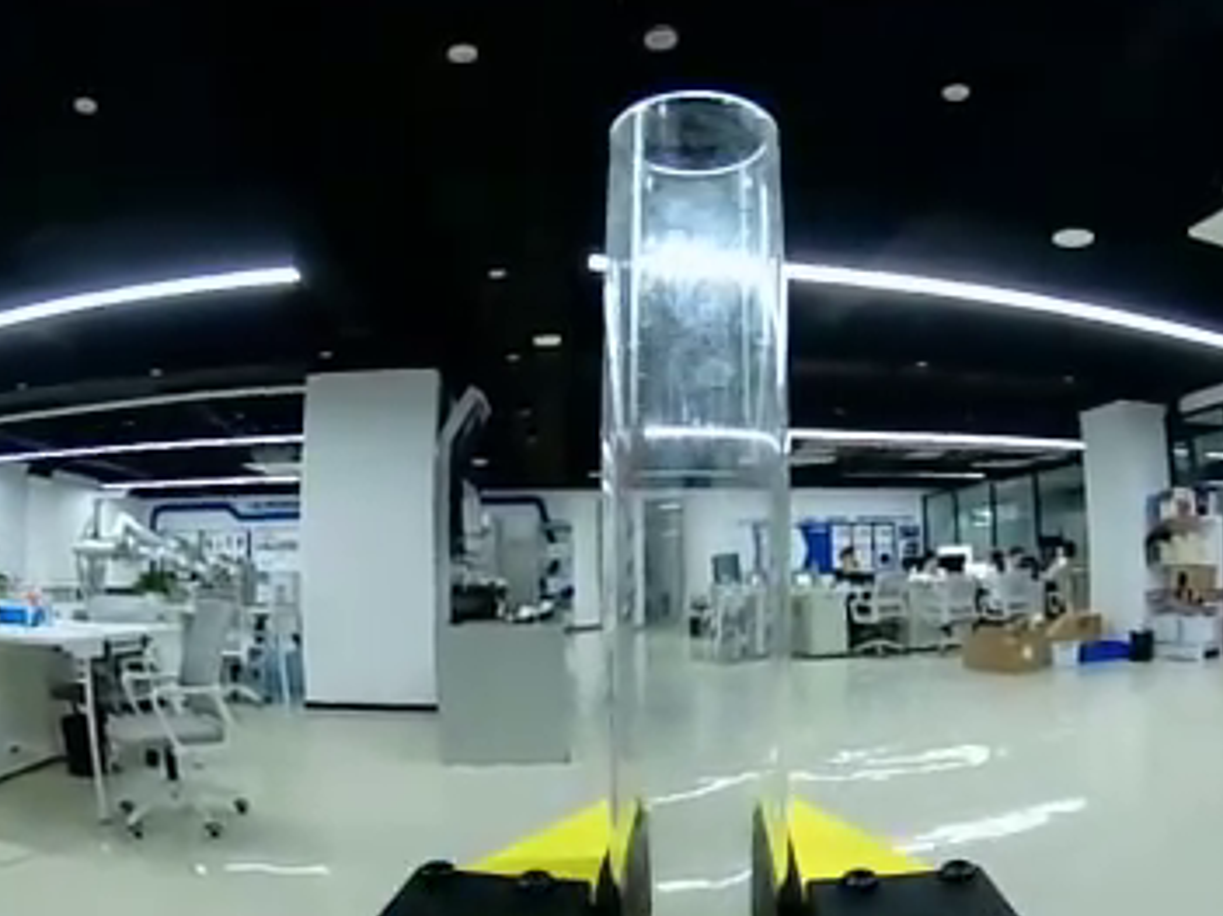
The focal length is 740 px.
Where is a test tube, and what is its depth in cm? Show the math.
Location: (691, 224)
Endpoints: (611, 722), (778, 719)
Apparent size = √((778 - 611)² + (722 - 719)²) = 167 px
True size ≈ 2.1 cm
Distance = focal length · true size / apparent size = 740 · 2.1 / 167 = 9.3 cm
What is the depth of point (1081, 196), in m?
3.330
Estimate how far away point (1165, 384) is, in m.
5.484
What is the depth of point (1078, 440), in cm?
588.6
